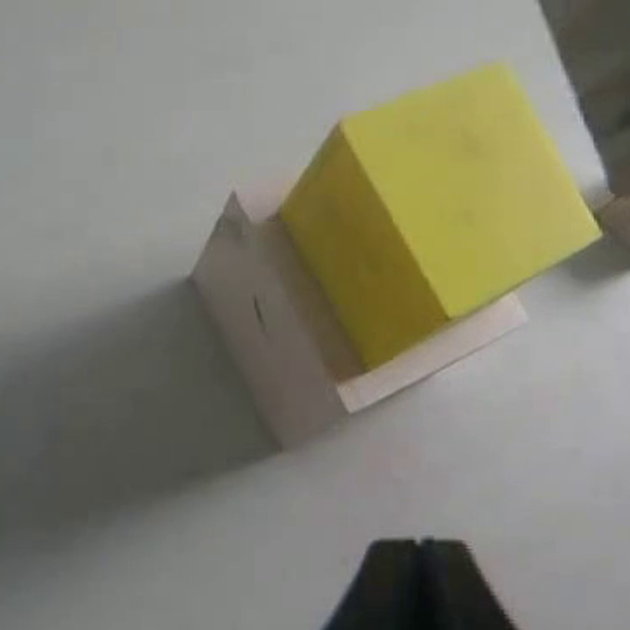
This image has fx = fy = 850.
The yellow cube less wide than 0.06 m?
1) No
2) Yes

1) No

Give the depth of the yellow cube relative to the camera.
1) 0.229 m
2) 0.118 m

1) 0.229 m

